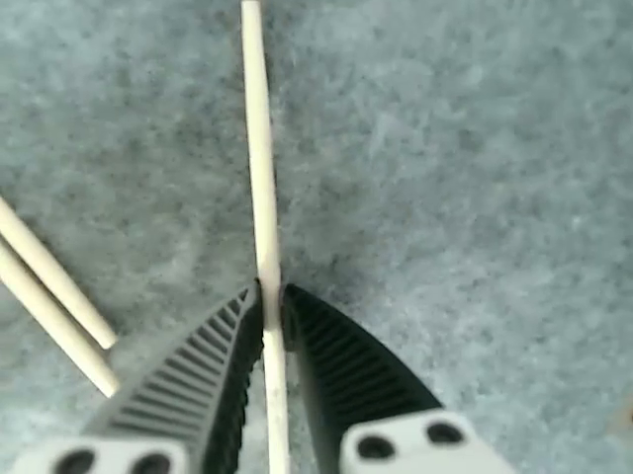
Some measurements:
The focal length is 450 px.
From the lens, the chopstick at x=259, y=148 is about 10.9 cm away.
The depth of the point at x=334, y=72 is 10.8 cm.
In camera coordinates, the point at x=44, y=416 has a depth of 12.9 cm.
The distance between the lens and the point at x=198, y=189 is 11.5 cm.
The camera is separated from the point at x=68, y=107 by 11.4 cm.
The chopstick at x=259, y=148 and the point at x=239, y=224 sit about 2.1 cm from each other.
